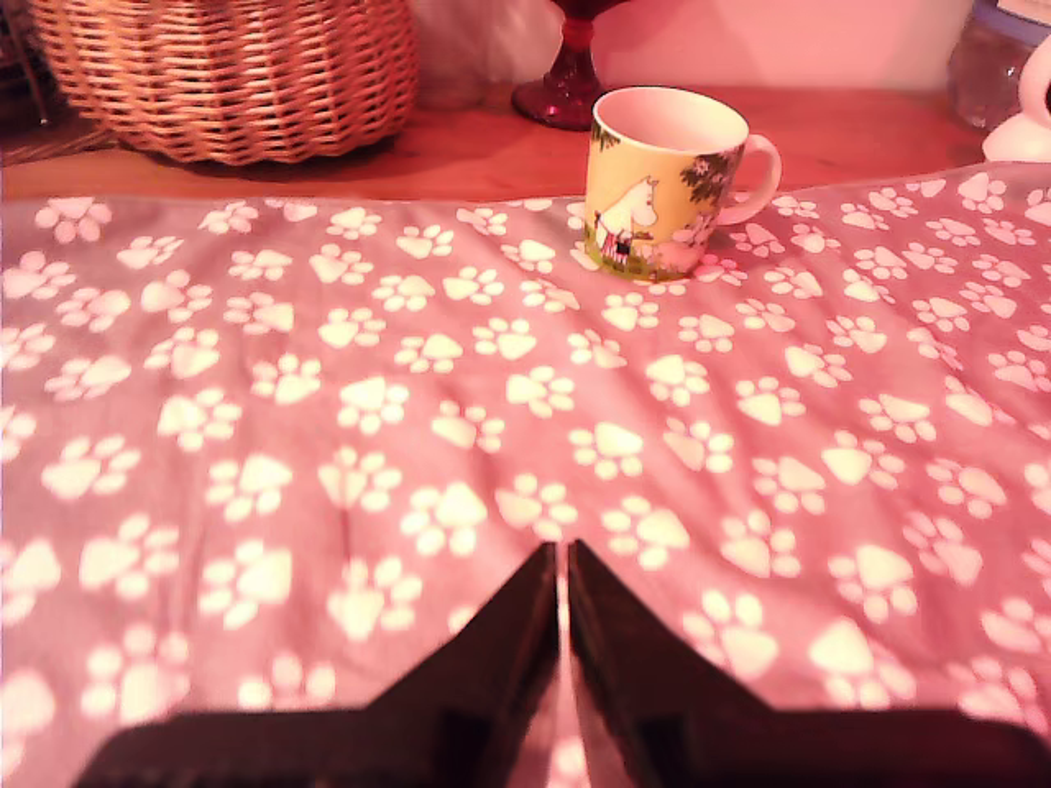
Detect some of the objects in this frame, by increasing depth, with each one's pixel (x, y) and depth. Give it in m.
- yellow mug: [662, 161], 0.365 m
- wicker basket: [225, 81], 0.410 m
- red glass goblet: [564, 99], 0.567 m
- glass jar: [992, 50], 0.607 m

